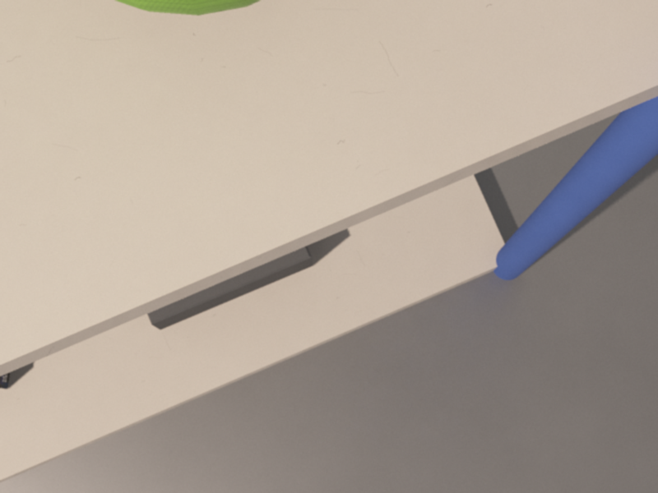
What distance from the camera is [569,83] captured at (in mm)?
276

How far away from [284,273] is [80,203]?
0.980 feet

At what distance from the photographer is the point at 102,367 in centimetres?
58.1

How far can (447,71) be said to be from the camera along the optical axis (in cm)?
27.6

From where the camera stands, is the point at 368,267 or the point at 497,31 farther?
the point at 368,267

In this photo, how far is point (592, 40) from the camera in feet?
0.908

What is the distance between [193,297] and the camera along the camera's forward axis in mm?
554

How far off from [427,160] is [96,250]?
0.065m

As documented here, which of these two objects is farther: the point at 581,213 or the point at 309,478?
the point at 309,478

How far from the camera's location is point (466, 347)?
23.47 inches

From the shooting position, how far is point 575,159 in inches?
23.86

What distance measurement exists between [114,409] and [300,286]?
8.9cm

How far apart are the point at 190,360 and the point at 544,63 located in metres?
0.330

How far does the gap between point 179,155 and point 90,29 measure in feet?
0.099

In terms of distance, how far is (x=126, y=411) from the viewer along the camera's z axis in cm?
57.8

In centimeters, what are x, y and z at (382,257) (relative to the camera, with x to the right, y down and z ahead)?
(2.2, 0.4, 58.6)

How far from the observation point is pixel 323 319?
0.583m

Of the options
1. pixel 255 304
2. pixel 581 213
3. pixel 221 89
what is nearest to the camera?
pixel 221 89

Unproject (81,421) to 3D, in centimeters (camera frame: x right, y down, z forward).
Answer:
(-9.9, 7.0, 57.8)

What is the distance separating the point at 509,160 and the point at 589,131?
0.118 ft

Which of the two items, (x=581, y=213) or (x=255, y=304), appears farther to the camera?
(x=255, y=304)

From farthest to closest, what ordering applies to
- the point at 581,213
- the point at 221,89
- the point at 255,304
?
the point at 255,304 → the point at 581,213 → the point at 221,89

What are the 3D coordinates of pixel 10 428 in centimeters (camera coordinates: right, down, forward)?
(-12.7, 7.3, 57.8)
